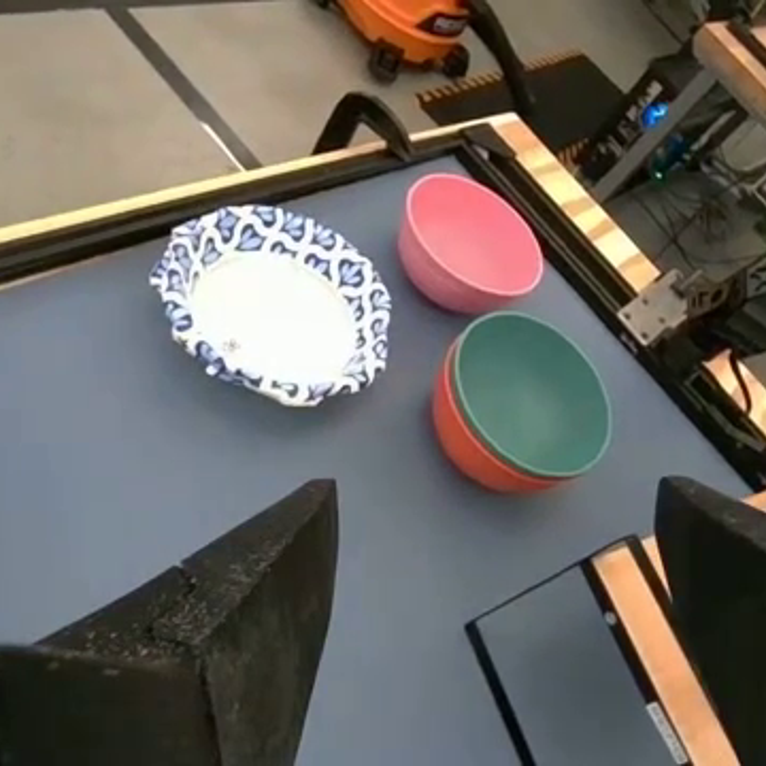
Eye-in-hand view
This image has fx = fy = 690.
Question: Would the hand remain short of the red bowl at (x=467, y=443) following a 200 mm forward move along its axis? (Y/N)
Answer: Y.

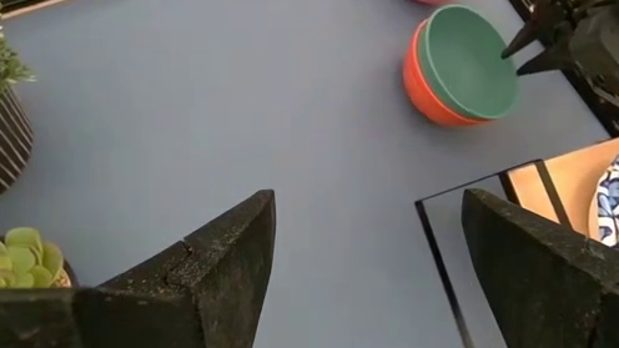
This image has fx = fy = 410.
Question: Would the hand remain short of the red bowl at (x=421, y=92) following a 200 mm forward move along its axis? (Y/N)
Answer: Y.

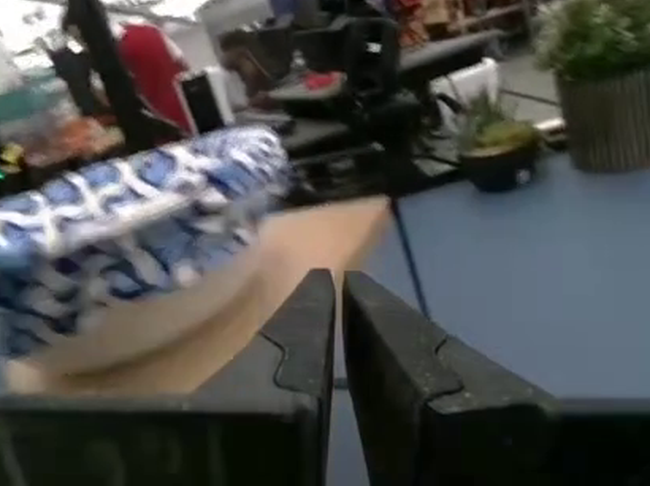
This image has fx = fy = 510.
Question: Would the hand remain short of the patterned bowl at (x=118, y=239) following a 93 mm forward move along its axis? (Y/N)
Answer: N.

